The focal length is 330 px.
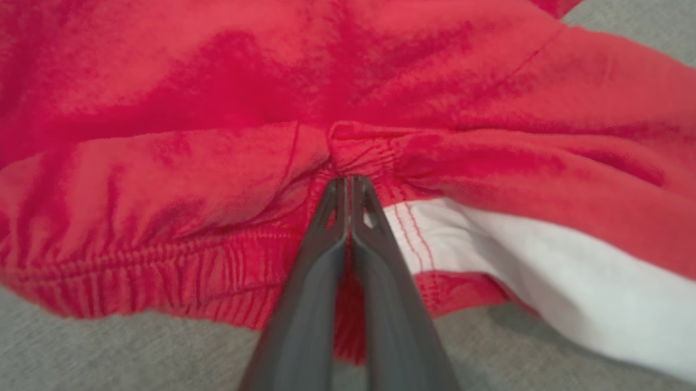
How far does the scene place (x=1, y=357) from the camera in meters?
0.087

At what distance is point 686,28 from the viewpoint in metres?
0.129

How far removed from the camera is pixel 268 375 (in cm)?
5.5

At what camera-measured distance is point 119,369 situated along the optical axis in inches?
3.46

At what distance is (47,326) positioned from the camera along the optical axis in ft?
0.297

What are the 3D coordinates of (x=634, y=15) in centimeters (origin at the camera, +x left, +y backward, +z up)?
(-12.1, -12.8, 7.6)

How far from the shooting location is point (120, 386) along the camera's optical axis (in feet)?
0.284

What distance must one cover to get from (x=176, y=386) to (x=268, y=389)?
5.1 centimetres

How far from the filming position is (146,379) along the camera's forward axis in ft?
0.286

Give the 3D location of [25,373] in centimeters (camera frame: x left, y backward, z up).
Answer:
(9.0, -8.7, -5.0)

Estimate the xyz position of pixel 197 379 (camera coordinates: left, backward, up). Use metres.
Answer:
(0.040, -0.087, -0.049)

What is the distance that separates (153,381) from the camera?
0.087m

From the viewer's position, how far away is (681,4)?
13.2 cm
